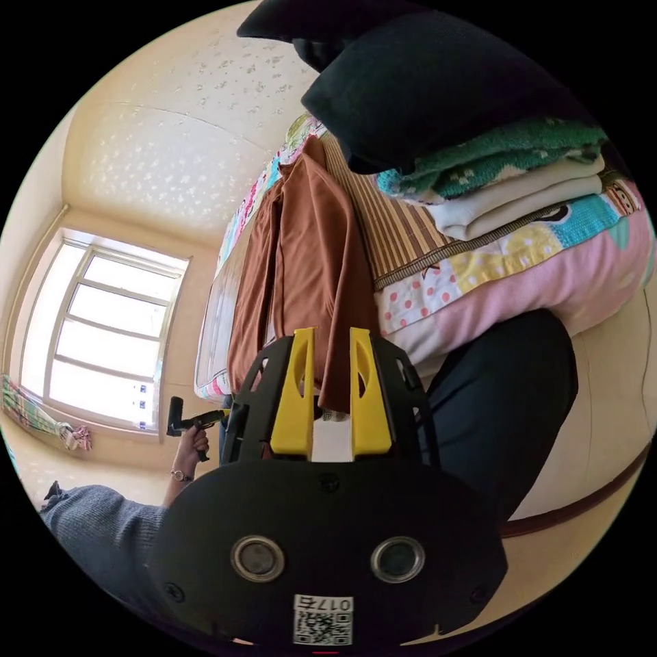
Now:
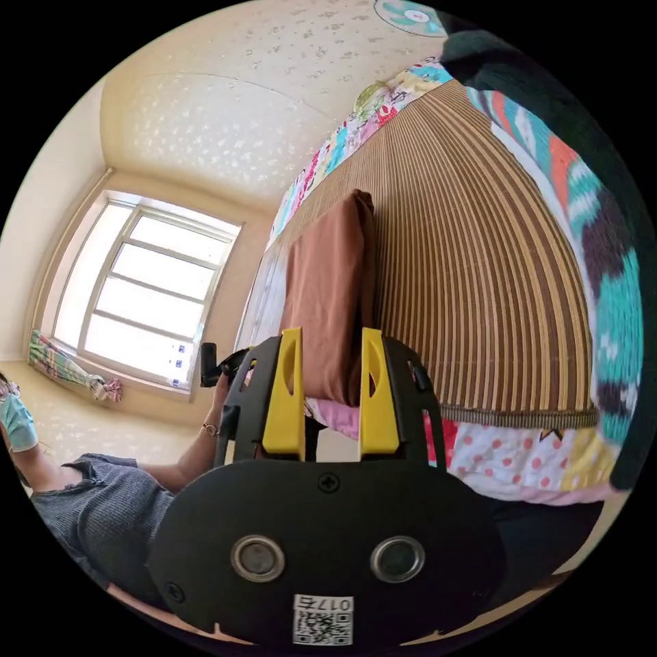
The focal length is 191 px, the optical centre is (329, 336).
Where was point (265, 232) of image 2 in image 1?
[211, 264]
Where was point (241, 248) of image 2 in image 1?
[191, 282]
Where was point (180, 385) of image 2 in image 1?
[147, 427]
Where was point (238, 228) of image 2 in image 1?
[186, 262]
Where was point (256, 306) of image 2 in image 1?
[210, 333]
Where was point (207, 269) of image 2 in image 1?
[159, 306]
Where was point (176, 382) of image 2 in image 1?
[142, 424]
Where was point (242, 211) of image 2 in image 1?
[188, 245]
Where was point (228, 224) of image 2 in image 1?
[176, 260]
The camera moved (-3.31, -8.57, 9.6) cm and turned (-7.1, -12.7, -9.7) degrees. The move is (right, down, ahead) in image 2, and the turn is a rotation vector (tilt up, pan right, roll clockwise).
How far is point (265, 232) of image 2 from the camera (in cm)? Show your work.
Same point in image 1: (211, 264)
Lens distortion: too large to triangulate
Estimated depth ≈ 177.7 cm
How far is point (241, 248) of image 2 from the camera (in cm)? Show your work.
Same point in image 1: (191, 282)
Lens distortion: too large to triangulate
Estimated depth ≈ 169.3 cm
